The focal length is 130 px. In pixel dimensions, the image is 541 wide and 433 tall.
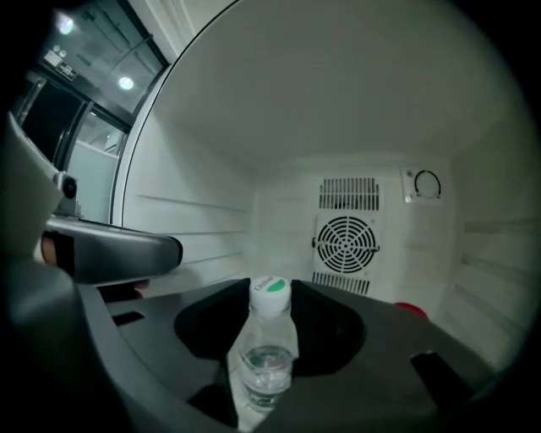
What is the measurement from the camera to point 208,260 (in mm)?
175

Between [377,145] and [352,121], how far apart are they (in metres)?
0.06

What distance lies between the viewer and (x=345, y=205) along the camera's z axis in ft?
0.55

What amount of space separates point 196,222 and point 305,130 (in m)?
0.18

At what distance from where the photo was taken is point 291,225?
212 millimetres

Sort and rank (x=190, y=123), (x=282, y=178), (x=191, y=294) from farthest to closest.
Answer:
(x=282, y=178) > (x=190, y=123) > (x=191, y=294)

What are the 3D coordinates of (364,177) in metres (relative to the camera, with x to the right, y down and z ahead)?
(0.133, -0.056, 0.156)

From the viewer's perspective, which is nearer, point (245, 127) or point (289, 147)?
point (245, 127)

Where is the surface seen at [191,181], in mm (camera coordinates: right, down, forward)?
(-106, -45, 147)

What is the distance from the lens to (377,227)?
0.467ft

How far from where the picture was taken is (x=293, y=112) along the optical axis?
109 millimetres

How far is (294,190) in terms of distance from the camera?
212 millimetres

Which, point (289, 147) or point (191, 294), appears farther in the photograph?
point (289, 147)

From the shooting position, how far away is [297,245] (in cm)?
20.4

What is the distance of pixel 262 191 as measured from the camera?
0.800ft

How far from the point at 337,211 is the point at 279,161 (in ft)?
0.43

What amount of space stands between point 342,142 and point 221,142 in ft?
0.55

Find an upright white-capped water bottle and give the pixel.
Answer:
(267, 356)
